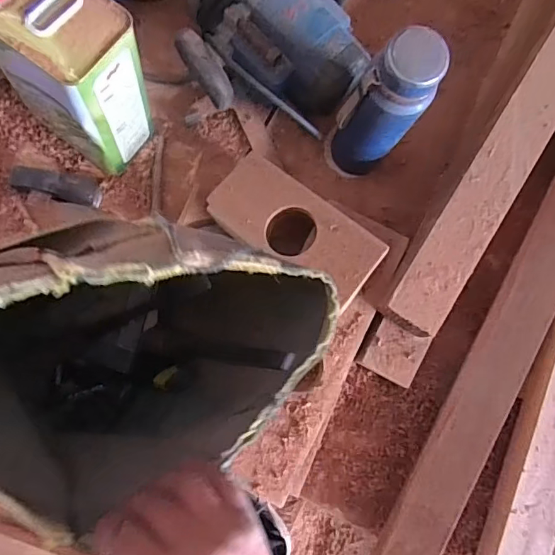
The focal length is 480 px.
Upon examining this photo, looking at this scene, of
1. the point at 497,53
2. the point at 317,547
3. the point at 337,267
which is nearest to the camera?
the point at 337,267

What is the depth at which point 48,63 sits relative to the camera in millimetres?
477

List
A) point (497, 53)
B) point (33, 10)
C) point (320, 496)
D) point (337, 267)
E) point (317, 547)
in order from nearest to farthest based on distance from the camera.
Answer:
point (33, 10)
point (337, 267)
point (320, 496)
point (497, 53)
point (317, 547)

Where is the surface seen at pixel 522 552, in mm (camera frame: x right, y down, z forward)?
(327, 367, 642)

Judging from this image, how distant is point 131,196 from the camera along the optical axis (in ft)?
2.361

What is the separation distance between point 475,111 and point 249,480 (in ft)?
2.159

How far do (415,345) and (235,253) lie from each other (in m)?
0.376

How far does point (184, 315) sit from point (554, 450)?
1.752 feet

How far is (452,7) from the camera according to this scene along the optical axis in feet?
2.536

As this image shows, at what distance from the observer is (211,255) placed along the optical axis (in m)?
0.378

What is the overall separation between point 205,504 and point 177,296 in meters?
0.328

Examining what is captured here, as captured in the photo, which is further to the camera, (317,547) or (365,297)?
(317,547)

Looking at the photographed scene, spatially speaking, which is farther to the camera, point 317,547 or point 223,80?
point 317,547

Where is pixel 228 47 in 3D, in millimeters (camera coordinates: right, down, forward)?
(-66, -314, 656)

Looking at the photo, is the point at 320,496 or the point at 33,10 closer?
the point at 33,10

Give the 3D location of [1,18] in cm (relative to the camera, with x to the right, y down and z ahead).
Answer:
(-27.2, -25.5, 47.4)

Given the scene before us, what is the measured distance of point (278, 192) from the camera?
66.0cm

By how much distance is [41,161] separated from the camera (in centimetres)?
71.9

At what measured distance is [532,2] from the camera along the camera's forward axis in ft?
2.485

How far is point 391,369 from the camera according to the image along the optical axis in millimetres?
663

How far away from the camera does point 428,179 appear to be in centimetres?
75.2

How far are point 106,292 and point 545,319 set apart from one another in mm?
588

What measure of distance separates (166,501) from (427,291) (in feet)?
1.406
